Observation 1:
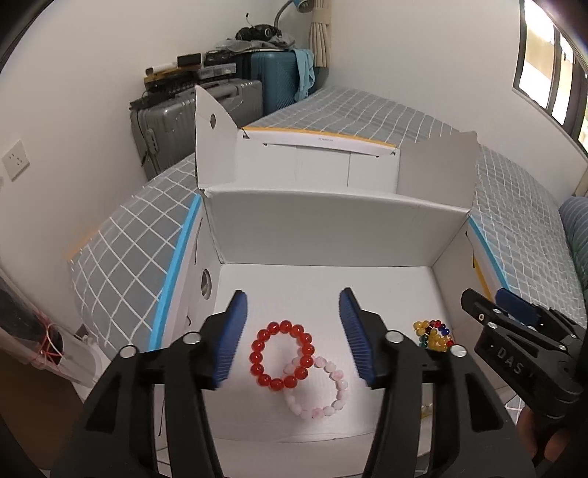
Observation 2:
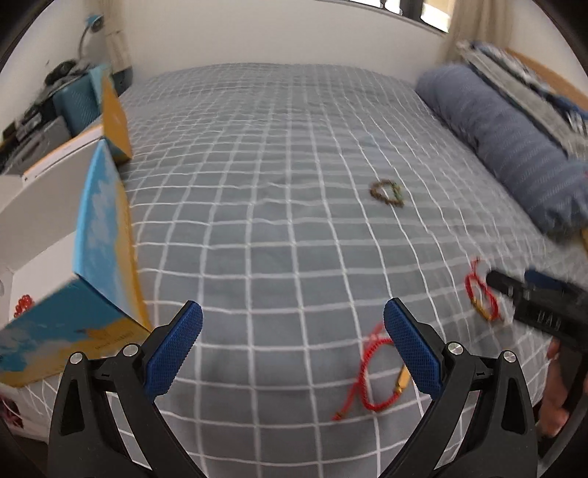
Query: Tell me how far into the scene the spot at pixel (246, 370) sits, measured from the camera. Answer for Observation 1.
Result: Approximately 20.5 cm.
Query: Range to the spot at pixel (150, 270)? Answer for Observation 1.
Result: Approximately 26.7 cm.
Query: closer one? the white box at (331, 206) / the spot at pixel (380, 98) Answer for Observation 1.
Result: The white box at (331, 206).
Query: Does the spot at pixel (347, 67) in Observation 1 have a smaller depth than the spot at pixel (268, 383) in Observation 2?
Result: Nope.
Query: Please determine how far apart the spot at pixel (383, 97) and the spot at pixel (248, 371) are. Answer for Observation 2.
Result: Approximately 95.4 cm.
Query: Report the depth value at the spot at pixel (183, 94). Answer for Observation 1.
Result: Approximately 51.8 cm.
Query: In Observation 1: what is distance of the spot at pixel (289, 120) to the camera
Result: Approximately 70.1 cm.
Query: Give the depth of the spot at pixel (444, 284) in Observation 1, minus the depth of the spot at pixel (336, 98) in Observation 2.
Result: -37.1 cm.
